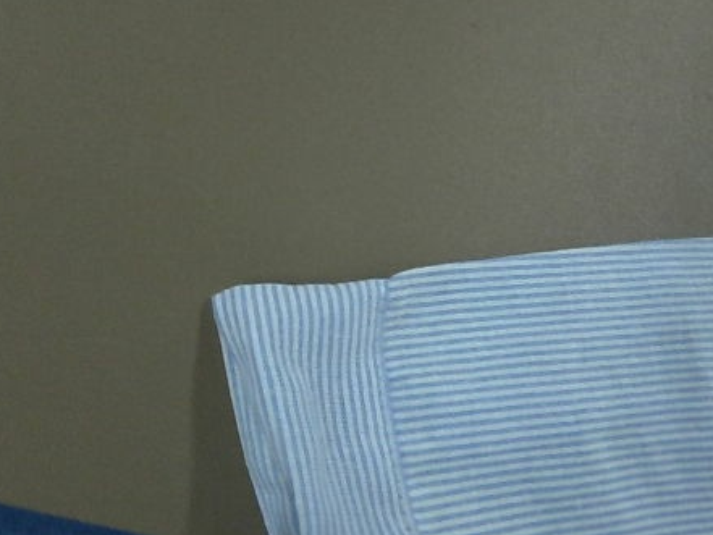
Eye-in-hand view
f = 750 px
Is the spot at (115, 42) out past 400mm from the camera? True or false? False
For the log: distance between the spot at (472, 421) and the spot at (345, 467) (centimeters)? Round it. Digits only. 4
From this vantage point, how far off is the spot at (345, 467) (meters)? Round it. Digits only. 0.17
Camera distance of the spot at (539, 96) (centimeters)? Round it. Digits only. 22
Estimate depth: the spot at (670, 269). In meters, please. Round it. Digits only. 0.22
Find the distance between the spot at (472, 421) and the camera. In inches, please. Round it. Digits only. 7
